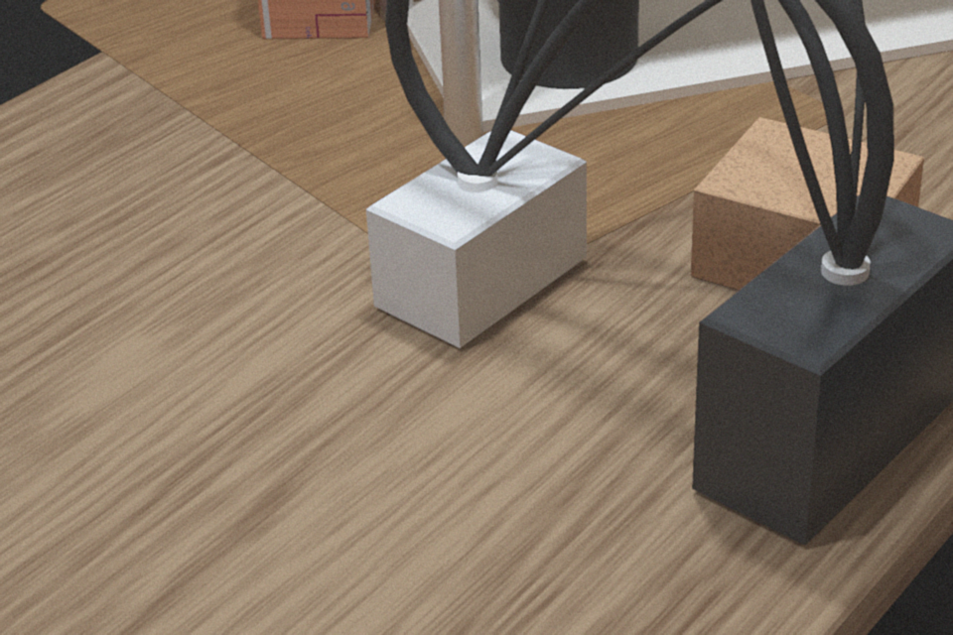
Depth estimate for the surface at (734,415), please. Answer: 74.4cm
Can you tell how far the surface at (817,25) is from the camera? Answer: 110.2cm
Calculate the distance from the surface at (817,25) to the surface at (345,360). Answer: 39.9cm
Roughly how far is the surface at (743,7) from the surface at (226,311) in the actual scene? Answer: 40.0cm
Between the surface at (895,33) and the surface at (226,311), what's closest to the camera? Answer: the surface at (226,311)
